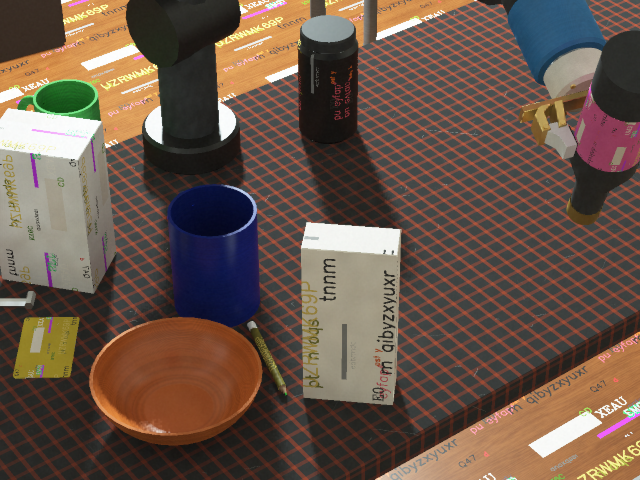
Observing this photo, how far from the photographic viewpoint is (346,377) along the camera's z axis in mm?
1453

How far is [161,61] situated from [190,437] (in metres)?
0.465

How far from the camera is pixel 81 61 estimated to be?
10.795 feet

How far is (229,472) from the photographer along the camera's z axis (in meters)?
1.403

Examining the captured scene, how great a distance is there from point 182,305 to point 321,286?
0.212 meters

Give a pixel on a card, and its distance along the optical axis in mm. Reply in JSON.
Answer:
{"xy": [46, 347], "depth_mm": 1531}

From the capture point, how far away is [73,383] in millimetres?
1493

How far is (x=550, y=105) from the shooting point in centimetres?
134.5

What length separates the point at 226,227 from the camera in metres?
1.576

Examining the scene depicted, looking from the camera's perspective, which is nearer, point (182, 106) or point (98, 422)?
point (98, 422)

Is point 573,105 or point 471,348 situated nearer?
point 573,105

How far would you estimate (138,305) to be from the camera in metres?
1.581

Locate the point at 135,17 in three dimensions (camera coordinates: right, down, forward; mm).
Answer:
(-193, -233, 1670)

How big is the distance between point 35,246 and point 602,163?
22.74 inches

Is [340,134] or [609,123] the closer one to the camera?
[609,123]

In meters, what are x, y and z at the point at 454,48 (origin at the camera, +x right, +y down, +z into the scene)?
(0.165, -0.235, 1.957)

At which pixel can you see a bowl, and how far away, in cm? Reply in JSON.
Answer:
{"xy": [176, 380], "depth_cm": 148.9}

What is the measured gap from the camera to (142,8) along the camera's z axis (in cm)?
165.3

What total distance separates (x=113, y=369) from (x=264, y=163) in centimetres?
38.6
